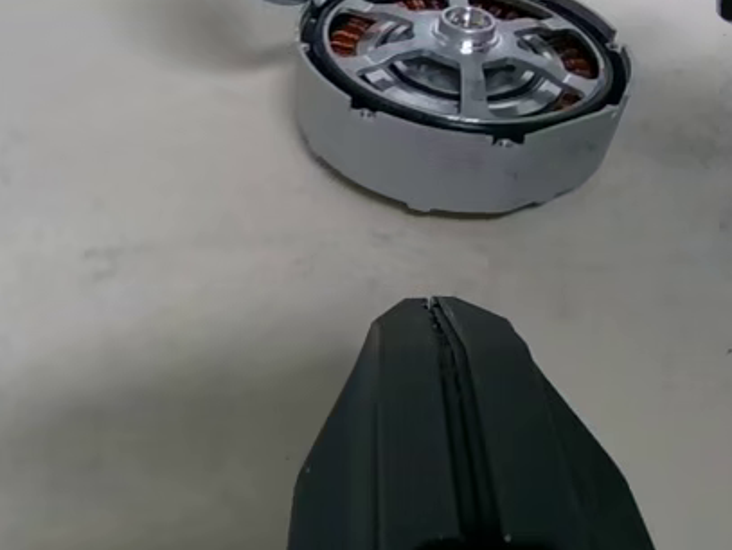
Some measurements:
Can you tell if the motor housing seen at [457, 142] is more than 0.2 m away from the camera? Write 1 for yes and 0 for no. 0
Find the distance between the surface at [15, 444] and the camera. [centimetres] Its depth is about 12.8 cm.
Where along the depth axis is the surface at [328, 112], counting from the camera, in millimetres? Somewhere near 175 mm.
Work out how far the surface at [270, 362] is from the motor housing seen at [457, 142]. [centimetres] About 6.5 cm apart.
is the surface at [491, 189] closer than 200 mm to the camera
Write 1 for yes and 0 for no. 1
